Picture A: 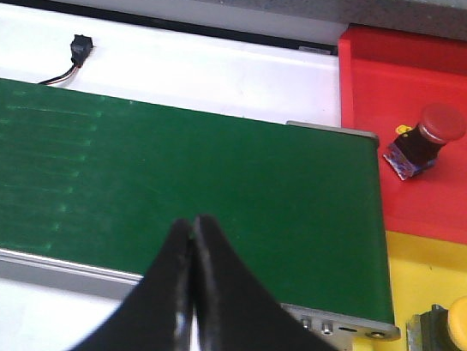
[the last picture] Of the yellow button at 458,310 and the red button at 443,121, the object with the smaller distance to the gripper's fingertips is the yellow button.
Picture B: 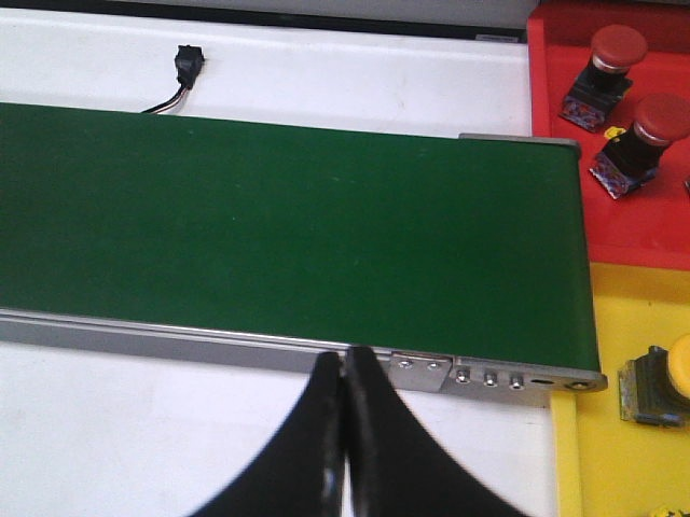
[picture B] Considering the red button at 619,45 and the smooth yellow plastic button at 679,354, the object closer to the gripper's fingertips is the smooth yellow plastic button.
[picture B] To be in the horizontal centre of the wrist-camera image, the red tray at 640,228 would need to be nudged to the left.
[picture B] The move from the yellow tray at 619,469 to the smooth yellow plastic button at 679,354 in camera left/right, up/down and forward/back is 0.8 cm to the right, 7.7 cm up and 4.4 cm back.
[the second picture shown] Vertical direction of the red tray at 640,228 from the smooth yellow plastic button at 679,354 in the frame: up
